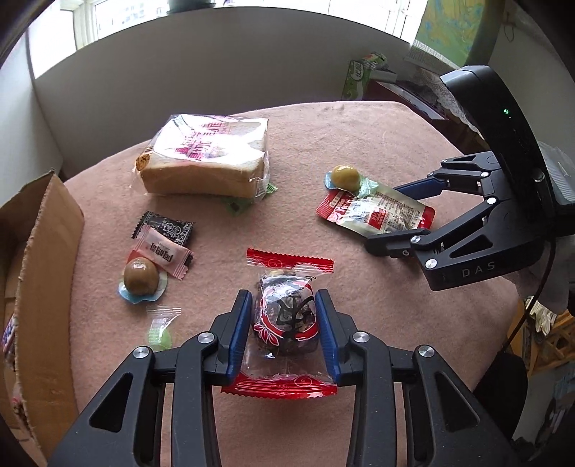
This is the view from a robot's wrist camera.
1. Could you estimate how far the green carton at (x=355, y=77) is from the camera?
A: 27.3 inches
B: 45.9 inches
A
2. Is the surface at (x=328, y=301) in front of the pink cloth at (x=359, y=143), as seen from the camera?
A: Yes
B: No
A
3. Find the distance between the pink cloth at (x=359, y=143) and the green carton at (x=355, y=77).
A: 28.5 inches
B: 77.7 inches
C: 47.1 inches
A
4. Say the depth of the surface at (x=219, y=393).
A: 7.3 inches
B: 4.0 inches
B
5. From this vantage point, how far off is the surface at (x=123, y=324)?
A: 7.2 inches
B: 1.8 inches
C: 4.5 inches
D: 2.8 inches
C
